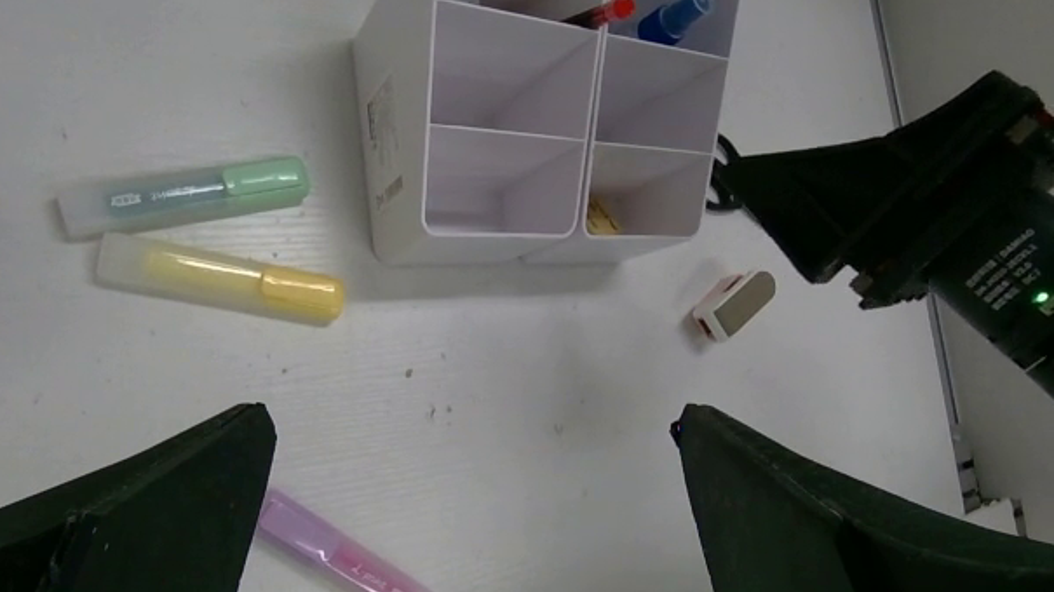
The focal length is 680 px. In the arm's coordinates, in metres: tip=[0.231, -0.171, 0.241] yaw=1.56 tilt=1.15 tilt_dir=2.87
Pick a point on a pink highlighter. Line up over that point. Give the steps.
Pink highlighter: at (284, 521)
Spot straight below the gripper: (267, 452)
Gap right in the image ~ 0.008 m
Gap up in the image ~ -0.034 m
Image right, in the arm's axes = (cos(yaw), sin(yaw)) = (cos(1.56), sin(1.56)) = (0.011, 1.000)
Image up, in the arm's axes = (-sin(yaw), cos(yaw)) = (-1.000, 0.011)
Move = gap right * image right + gap up * image up = 0.008 * (0.011, 1.000) + (-0.034) * (-1.000, 0.011) = (0.034, 0.008) m
New position = tip + move = (0.231, -0.171) + (0.034, 0.008) = (0.265, -0.163) m
Distance to move = sqrt(0.034**2 + 0.008**2) = 0.035 m
Lined up to begin with (within 0.02 m)? 0.035 >= 0.02, so no
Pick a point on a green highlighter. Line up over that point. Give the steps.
Green highlighter: at (195, 195)
Spot straight below the gripper: (267, 452)
Gap right in the image ~ -0.045 m
Gap up in the image ~ 0.125 m
Image right, in the arm's axes = (cos(yaw), sin(yaw)) = (cos(1.56), sin(1.56)) = (0.011, 1.000)
Image up, in the arm's axes = (-sin(yaw), cos(yaw)) = (-1.000, 0.011)
Move = gap right * image right + gap up * image up = -0.045 * (0.011, 1.000) + 0.125 * (-1.000, 0.011) = (-0.125, -0.044) m
New position = tip + move = (0.231, -0.171) + (-0.125, -0.044) = (0.106, -0.215) m
Distance to move = sqrt((-0.125)**2 + (-0.044)**2) = 0.133 m
Lined up to begin with (within 0.02 m)? 0.133 >= 0.02, so no
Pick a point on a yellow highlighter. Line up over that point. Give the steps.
Yellow highlighter: at (145, 265)
Spot straight below the gripper: (267, 452)
Gap right in the image ~ -0.065 m
Gap up in the image ~ 0.087 m
Image right, in the arm's axes = (cos(yaw), sin(yaw)) = (cos(1.56), sin(1.56)) = (0.011, 1.000)
Image up, in the arm's axes = (-sin(yaw), cos(yaw)) = (-1.000, 0.011)
Move = gap right * image right + gap up * image up = -0.065 * (0.011, 1.000) + 0.087 * (-1.000, 0.011) = (-0.088, -0.064) m
New position = tip + move = (0.231, -0.171) + (-0.088, -0.064) = (0.143, -0.235) m
Distance to move = sqrt((-0.088)**2 + (-0.064)**2) = 0.109 m
Lined up to begin with (within 0.02 m)? 0.109 >= 0.02, so no
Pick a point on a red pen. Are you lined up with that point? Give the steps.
Red pen: at (622, 7)
Spot straight below the gripper: (267, 452)
Gap right in the image ~ 0.124 m
Gap up in the image ~ 0.207 m
Image right, in the arm's axes = (cos(yaw), sin(yaw)) = (cos(1.56), sin(1.56)) = (0.011, 1.000)
Image up, in the arm's axes = (-sin(yaw), cos(yaw)) = (-1.000, 0.011)
Move = gap right * image right + gap up * image up = 0.124 * (0.011, 1.000) + 0.207 * (-1.000, 0.011) = (-0.206, 0.126) m
New position = tip + move = (0.231, -0.171) + (-0.206, 0.126) = (0.025, -0.045) m
Distance to move = sqrt((-0.206)**2 + 0.126**2) = 0.241 m
Lined up (within 0.02 m)? 0.241 >= 0.02, so no
